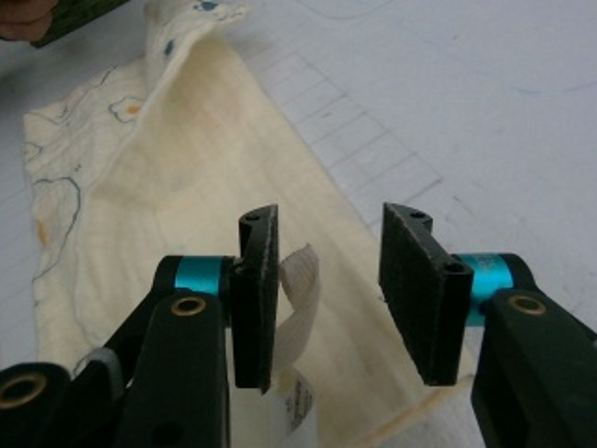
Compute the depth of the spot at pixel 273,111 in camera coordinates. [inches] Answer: 9.1 in.
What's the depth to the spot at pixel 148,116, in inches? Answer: 8.9 in.
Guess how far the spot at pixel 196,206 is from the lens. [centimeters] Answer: 20.7 cm.
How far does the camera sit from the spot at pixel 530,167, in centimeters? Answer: 17.3 cm.
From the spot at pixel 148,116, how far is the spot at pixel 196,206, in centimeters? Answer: 6.4 cm.
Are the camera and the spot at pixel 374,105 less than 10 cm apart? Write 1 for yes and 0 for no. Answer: 0
